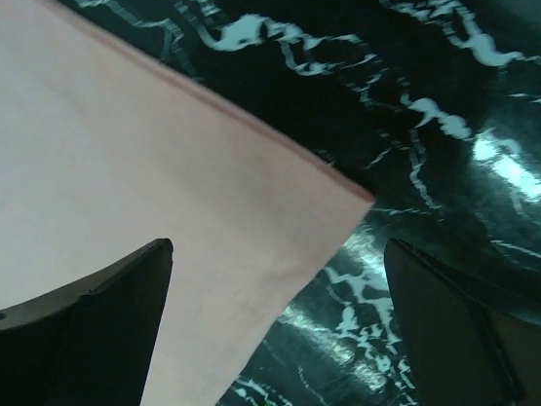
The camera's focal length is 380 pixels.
- From where this photo was taken, how far away is the point at (317, 53) in cm? Roughly is fine. Just the number.
= 18
- Checking: how far is the point at (111, 220) from my camera right now in cm? Roughly is fine. Just the number.
= 27
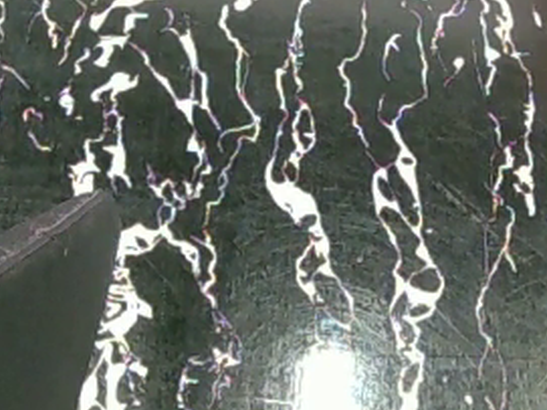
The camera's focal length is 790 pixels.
- From where this photo was taken, how far away is the point at (79, 374) in cm? Roughly is fine. Just the number.
= 14
- Checking: how far is the point at (219, 398) from my camera right now in cm? Roughly is fine. Just the number.
= 37
